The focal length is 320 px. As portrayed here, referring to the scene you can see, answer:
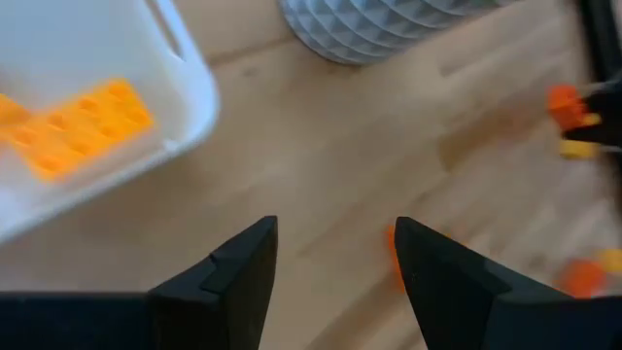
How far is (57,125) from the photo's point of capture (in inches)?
6.41

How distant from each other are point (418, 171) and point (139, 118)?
0.814 feet

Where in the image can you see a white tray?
[185,87]

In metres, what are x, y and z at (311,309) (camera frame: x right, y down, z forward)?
(-0.001, 0.108, 0.258)

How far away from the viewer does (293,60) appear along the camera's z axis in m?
0.253

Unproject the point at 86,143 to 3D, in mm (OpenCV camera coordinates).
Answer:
(-123, -19, 169)

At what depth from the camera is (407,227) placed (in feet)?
0.316

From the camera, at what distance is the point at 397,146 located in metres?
0.303

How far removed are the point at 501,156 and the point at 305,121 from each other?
0.882ft

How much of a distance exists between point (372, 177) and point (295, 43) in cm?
13.3

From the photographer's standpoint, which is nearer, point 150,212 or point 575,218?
point 150,212

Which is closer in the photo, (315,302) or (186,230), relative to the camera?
(186,230)

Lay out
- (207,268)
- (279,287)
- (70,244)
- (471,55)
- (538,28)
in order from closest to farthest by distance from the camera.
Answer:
(207,268) < (70,244) < (279,287) < (471,55) < (538,28)

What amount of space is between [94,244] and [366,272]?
0.210 metres

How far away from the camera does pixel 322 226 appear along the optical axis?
0.866ft

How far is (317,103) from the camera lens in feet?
0.862

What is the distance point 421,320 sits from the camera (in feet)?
0.288

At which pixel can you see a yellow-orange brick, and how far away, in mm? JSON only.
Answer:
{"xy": [79, 126], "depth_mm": 168}

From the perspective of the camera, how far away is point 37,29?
17.7 centimetres
